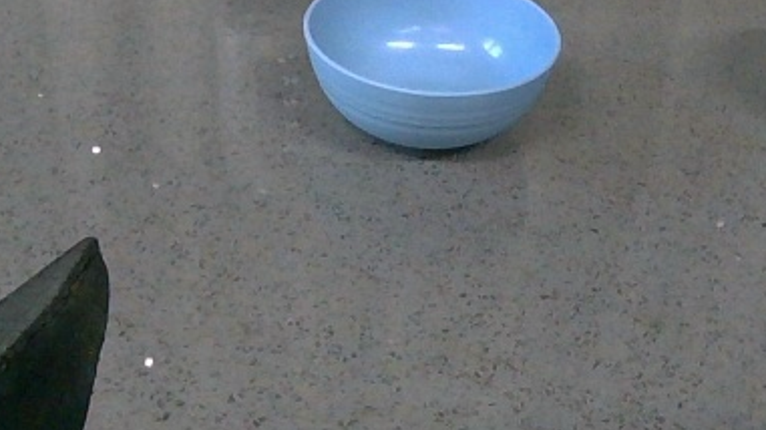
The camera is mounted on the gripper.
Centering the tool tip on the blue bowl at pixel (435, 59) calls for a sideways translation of 3.7 cm right.
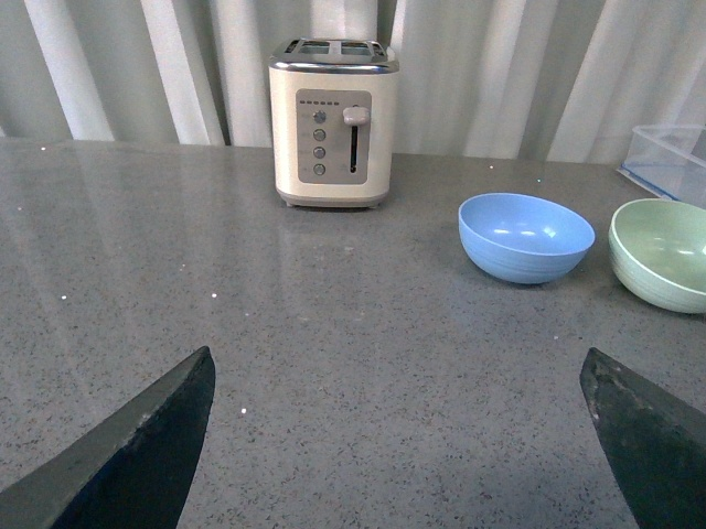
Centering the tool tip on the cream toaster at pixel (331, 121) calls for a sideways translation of 3.2 cm left.
